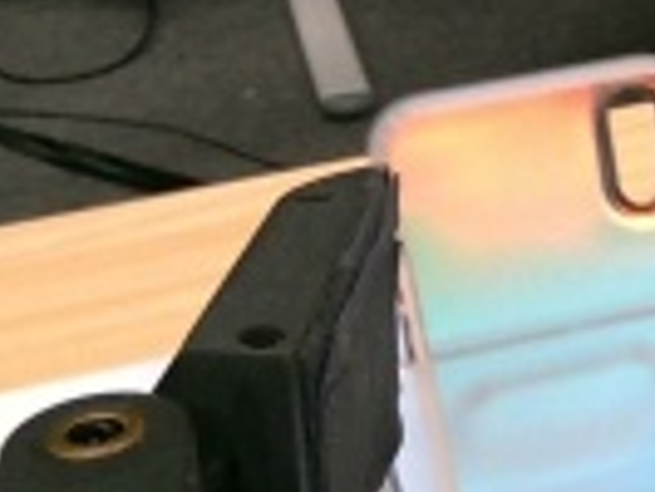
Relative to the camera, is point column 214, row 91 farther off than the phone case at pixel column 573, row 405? Yep
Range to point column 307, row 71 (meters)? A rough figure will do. 1.52 meters
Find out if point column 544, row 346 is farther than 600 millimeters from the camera Nope
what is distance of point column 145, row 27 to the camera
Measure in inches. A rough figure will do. 64 inches
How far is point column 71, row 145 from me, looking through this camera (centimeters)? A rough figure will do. 144 centimeters
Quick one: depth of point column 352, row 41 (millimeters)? 1569 millimeters
